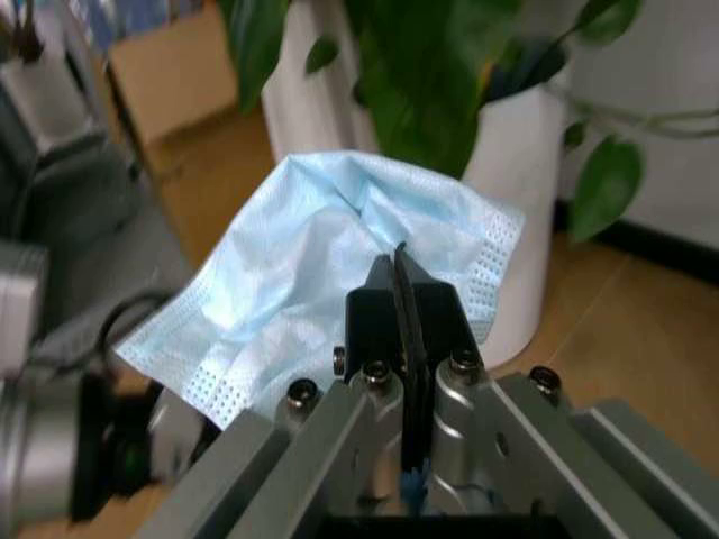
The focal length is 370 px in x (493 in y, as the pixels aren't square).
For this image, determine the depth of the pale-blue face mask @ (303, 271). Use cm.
That's 16.2 centimeters.

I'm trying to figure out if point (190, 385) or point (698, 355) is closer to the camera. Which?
Point (190, 385) is the nearer one.

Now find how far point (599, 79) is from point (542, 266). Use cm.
It comes to 36.1 centimeters.

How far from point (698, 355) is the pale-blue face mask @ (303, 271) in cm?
About 82.5 centimeters apart.

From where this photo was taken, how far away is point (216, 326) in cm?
It's about 16.3 centimeters away.

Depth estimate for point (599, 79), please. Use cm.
I'd estimate 78.2 centimeters.

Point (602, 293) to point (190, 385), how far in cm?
89.8 centimeters

